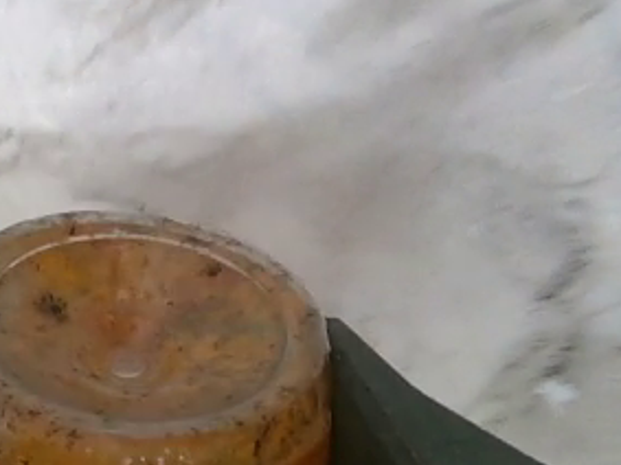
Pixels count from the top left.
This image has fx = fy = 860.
**What's the distance to the point at 23,205 from the camera position?**
20.5 centimeters

**What's the range from the camera to the point at 420,60?**
19.6 centimeters

**Depth estimate for the point at 396,336, please.**
21.1 centimeters

**i need the depth for the point at 31,227**
13.9 centimeters

**Give me the range from the camera to the point at 137,378.**
11.6 centimeters

